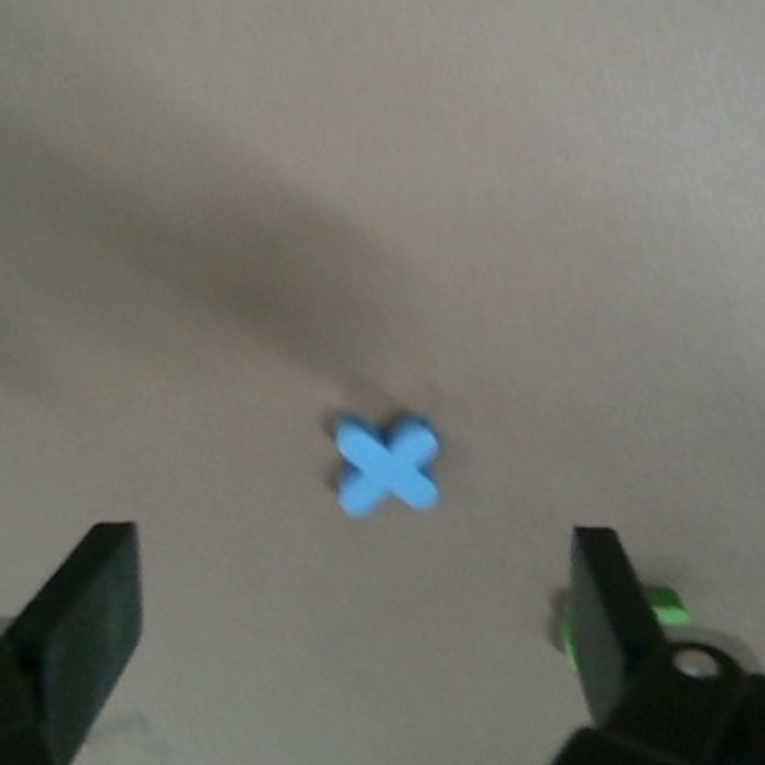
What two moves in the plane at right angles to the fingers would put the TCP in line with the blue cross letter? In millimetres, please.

About 5 mm right and 5 mm up.

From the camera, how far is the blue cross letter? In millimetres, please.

Around 221 mm.

